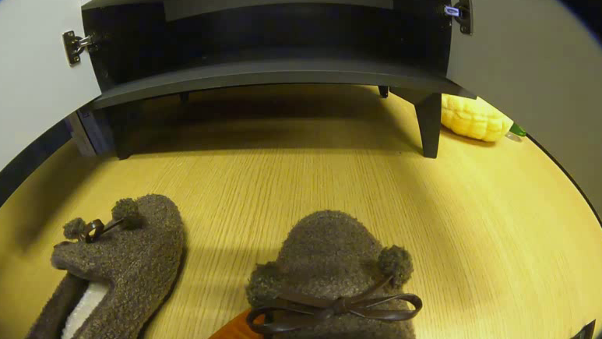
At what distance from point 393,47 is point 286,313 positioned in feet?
1.64

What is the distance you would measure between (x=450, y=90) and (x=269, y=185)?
22.8 cm

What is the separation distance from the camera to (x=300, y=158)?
0.29 meters

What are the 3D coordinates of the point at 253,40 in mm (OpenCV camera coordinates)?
(-91, -312, 448)

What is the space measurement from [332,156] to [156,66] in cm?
38.2

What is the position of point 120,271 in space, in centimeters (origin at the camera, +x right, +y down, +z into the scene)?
(-10.8, 6.7, 10.7)

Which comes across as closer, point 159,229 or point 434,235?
point 159,229

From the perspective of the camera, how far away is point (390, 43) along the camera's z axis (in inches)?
16.41

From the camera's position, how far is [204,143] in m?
0.34

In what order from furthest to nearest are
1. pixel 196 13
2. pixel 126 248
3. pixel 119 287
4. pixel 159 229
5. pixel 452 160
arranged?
pixel 196 13 → pixel 452 160 → pixel 159 229 → pixel 126 248 → pixel 119 287

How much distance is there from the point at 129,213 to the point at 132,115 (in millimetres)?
396

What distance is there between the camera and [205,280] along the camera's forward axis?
16.0 centimetres

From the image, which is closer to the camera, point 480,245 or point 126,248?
point 126,248

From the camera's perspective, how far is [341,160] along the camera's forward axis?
28.9 centimetres

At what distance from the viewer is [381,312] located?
0.09 meters

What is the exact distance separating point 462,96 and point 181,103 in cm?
53.2

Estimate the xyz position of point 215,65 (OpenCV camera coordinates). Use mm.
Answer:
(-105, -153, 277)

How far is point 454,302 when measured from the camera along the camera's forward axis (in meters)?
0.14

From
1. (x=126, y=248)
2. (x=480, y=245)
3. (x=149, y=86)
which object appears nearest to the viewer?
(x=126, y=248)

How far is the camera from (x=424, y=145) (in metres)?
0.29

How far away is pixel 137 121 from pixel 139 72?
14.8 cm

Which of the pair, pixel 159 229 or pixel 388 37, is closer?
pixel 159 229

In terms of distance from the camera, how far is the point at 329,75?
0.732ft
